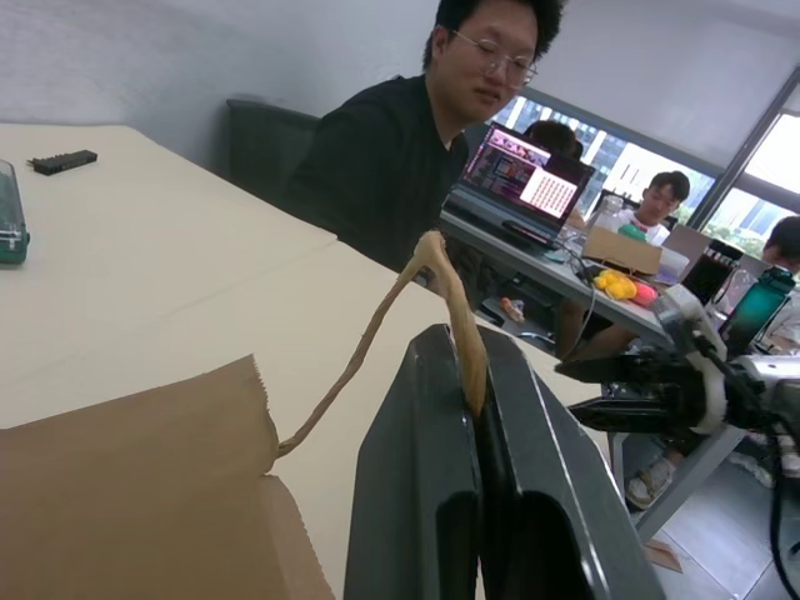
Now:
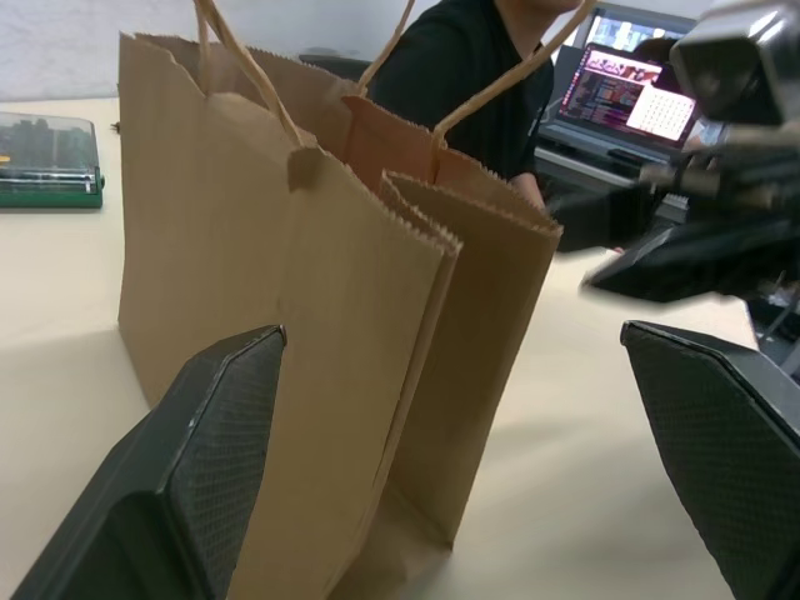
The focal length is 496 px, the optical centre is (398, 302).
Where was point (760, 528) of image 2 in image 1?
on the gripper
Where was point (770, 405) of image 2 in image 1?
on the gripper
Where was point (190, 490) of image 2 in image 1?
on the gripper
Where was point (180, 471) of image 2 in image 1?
on the gripper
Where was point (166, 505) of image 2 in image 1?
on the gripper
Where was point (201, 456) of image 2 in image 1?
on the gripper
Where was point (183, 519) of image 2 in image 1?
on the gripper
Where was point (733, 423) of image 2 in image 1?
on the gripper
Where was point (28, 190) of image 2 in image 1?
out of view
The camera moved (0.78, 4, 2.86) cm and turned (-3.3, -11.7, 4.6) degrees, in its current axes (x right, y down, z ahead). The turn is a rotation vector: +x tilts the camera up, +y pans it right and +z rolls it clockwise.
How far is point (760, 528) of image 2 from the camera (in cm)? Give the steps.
Same point in image 1: it moves with the camera, so can't triangulate
Depth: about 6.4 cm
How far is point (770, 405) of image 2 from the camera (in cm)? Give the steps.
Same point in image 1: it moves with the camera, so can't triangulate
Depth: about 6.4 cm
